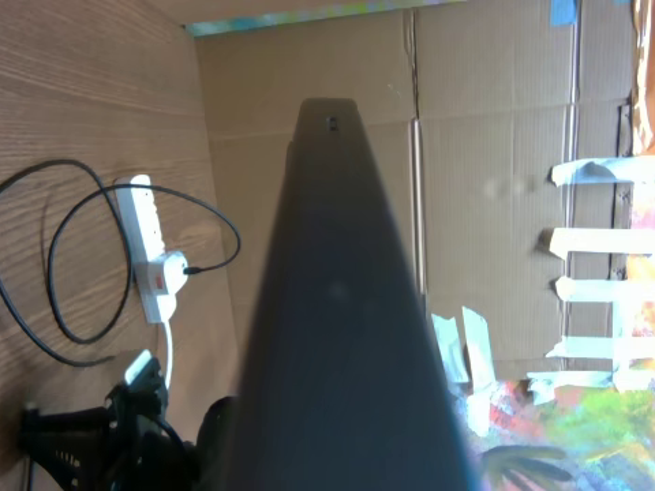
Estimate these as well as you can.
### Is the cardboard wall seen at 497,111 in excess of 120 cm from the lens? Yes or no?
No

### Hey, which is nearer the camera, the point at 171,201 or the point at 74,131?
Should be the point at 74,131.

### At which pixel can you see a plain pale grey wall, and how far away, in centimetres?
I don't see the plain pale grey wall anywhere in the frame.

